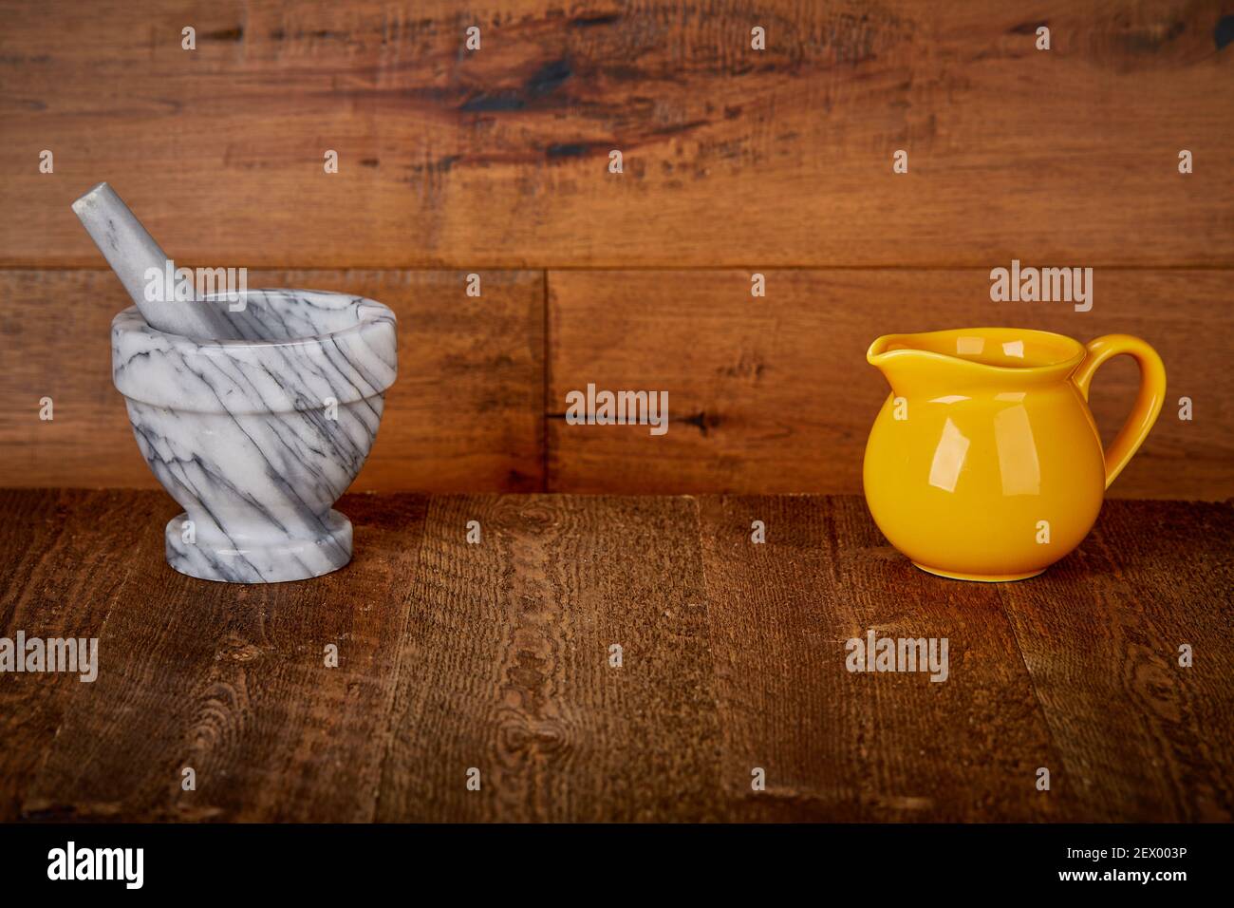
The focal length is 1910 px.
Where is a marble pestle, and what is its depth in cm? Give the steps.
Pixel: (140, 261)
Edges: (81, 198), (216, 337)
Apparent size = sqrt((216 - 81)^2 + (337 - 198)^2) = 194 px
Real size ≈ 7.0 cm
Depth = focal length * real size / apparent size = 1910 * 7.0 / 194 = 68.9 cm
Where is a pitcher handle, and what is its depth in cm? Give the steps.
Pixel: (1142, 399)
Edges: (1117, 477), (1122, 335)
Apparent size = sqrt((1122 - 1117)^2 + (477 - 335)^2) = 142 px
Real size ≈ 5.2 cm
Depth = focal length * real size / apparent size = 1910 * 5.2 / 142 = 69.9 cm
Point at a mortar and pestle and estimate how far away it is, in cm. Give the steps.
Pixel: (247, 409)
Edges: (102, 183), (328, 572)
Apparent size = sqrt((328 - 102)^2 + (572 - 183)^2) = 450 px
Real size ≈ 16.1 cm
Depth = focal length * real size / apparent size = 1910 * 16.1 / 450 = 68.3 cm
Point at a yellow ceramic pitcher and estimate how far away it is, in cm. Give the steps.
Pixel: (995, 446)
Edges: (874, 518), (1155, 352)
Apparent size = sqrt((1155 - 874)^2 + (518 - 352)^2) = 326 px
Real size ≈ 11.6 cm
Depth = focal length * real size / apparent size = 1910 * 11.6 / 326 = 68.0 cm
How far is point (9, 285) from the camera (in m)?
0.826
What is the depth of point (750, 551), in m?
0.729
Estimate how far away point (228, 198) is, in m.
0.813
